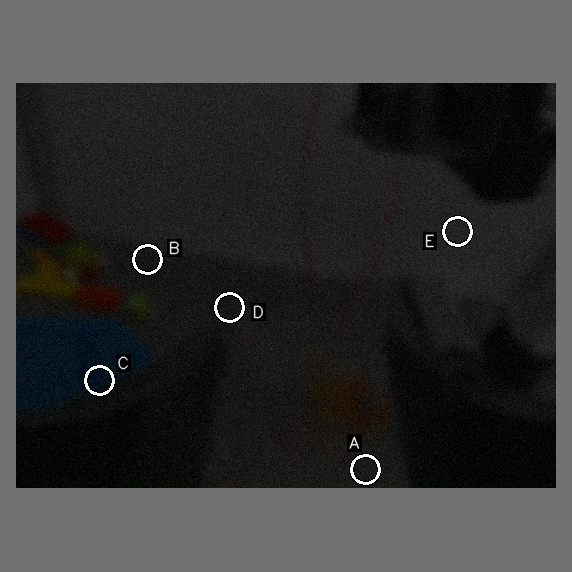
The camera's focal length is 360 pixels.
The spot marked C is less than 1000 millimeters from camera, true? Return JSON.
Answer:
{"result": true}
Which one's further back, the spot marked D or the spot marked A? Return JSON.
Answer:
{"result": "spot marked D"}
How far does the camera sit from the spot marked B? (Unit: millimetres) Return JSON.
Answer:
{"result_mm": 659}
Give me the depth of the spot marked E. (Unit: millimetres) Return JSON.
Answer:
{"result_mm": 735}
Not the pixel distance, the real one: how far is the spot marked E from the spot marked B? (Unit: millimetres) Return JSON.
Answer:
{"result_mm": 611}
